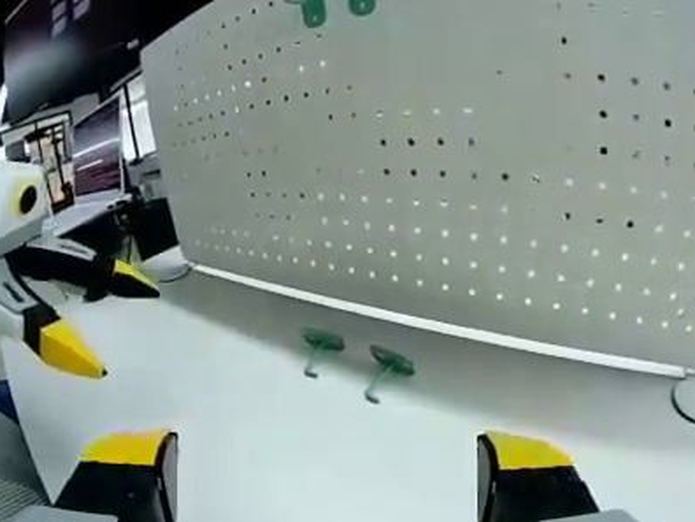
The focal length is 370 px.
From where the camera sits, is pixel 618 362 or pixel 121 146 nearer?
pixel 618 362

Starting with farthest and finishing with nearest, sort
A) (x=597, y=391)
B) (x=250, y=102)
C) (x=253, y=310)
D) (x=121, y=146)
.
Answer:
(x=121, y=146), (x=253, y=310), (x=250, y=102), (x=597, y=391)

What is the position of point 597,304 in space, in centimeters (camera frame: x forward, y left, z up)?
(25.2, -20.5, -3.5)

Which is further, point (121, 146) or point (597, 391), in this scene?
point (121, 146)

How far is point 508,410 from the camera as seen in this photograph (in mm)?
245

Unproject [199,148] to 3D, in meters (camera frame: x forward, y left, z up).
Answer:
(0.447, 0.194, 0.149)

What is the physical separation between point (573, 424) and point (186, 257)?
22.83 inches

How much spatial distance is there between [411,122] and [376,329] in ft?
0.661

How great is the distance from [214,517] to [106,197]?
821 mm

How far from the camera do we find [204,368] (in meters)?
0.335

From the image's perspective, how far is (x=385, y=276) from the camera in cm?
36.5

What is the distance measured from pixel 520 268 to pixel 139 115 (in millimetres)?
5967

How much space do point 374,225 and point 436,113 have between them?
0.121 m

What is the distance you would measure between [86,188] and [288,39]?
811 mm

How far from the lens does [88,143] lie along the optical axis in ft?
2.546

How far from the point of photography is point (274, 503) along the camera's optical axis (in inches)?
7.71

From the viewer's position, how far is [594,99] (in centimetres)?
19.8

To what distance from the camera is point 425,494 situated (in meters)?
0.193

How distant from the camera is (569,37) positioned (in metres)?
0.188

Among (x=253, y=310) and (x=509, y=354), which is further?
(x=253, y=310)

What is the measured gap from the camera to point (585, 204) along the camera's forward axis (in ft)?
0.762

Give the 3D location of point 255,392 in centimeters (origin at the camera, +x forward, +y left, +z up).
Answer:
(29.8, 7.8, -11.3)

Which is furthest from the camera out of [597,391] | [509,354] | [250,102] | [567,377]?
[250,102]
